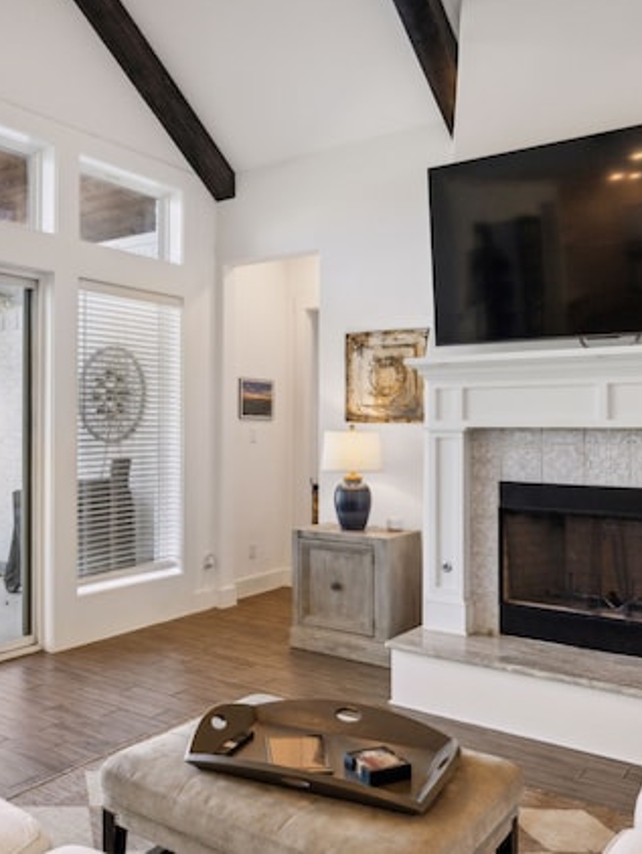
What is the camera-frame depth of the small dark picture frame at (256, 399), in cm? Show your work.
Opposite edges: (256, 378), (256, 421)
Real size across the view: about 34.6 cm
Apparent size = 421 - 378 = 43 px
Focal length: about 780 px
Depth = focal length * real size / apparent size = 780 * 34.6 / 43 = 627.6 cm
